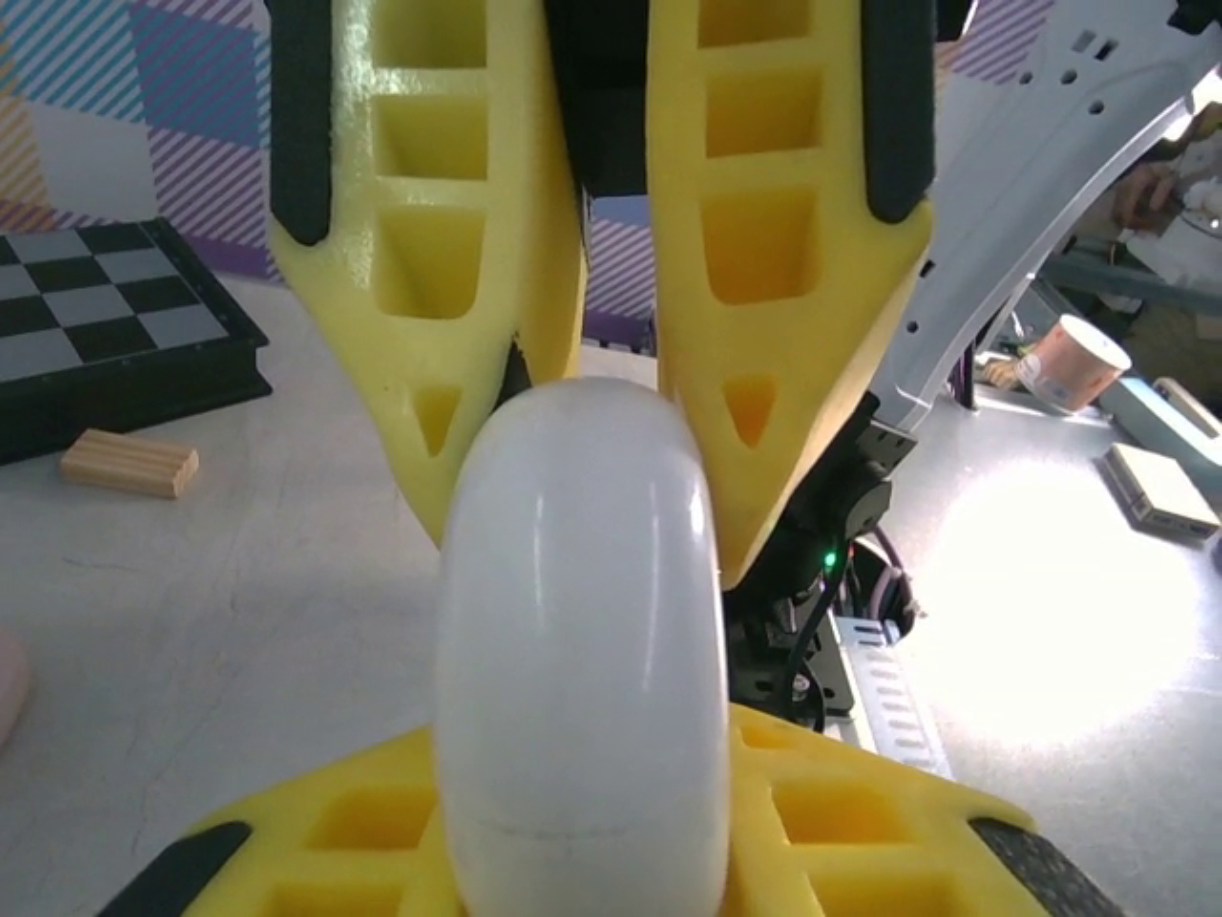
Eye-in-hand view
camera to the wooden block distance pls
About 40.8 cm.

From this photo, how wide is the paper cup?
About 8.4 cm.

